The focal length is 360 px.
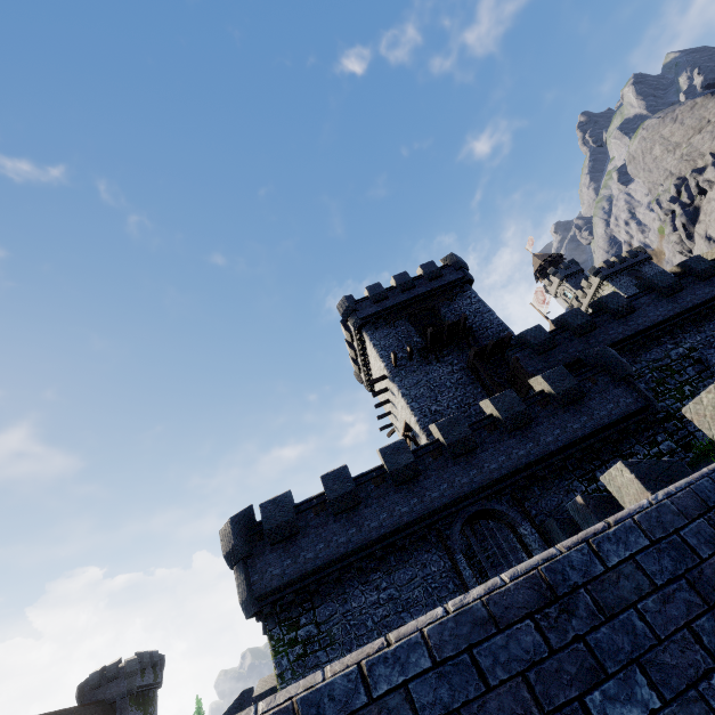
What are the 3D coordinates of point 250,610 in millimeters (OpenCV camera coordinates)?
(-4327, 10261, 14809)

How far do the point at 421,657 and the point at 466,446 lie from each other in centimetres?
1660

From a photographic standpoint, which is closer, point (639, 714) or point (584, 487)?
point (639, 714)

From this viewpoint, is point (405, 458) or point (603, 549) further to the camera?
point (405, 458)

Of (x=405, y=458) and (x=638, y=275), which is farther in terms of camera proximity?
(x=638, y=275)

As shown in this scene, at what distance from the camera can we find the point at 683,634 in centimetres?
145

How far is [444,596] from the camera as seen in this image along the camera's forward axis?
47.5 feet

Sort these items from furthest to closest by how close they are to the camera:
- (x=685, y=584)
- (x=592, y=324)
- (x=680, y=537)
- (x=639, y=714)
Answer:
(x=592, y=324), (x=680, y=537), (x=685, y=584), (x=639, y=714)

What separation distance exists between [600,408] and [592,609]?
19.4 m

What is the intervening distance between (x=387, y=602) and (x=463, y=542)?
19464mm

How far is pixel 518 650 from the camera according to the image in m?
1.42

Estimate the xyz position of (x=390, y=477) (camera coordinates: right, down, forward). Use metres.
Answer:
(1.52, 5.46, 16.65)

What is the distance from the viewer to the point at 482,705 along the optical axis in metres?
1.35

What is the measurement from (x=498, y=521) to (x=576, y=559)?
18041 millimetres

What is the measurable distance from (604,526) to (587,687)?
2.14ft

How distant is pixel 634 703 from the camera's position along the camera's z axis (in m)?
1.32

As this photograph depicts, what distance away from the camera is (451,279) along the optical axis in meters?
30.5

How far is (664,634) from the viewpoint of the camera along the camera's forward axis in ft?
4.74

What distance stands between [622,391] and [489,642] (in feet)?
67.7

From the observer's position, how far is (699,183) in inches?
3080

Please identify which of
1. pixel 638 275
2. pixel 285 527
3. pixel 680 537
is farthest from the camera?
pixel 638 275

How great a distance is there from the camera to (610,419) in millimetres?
17212

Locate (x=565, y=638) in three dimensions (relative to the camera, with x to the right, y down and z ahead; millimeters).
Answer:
(810, 1094, 1430)
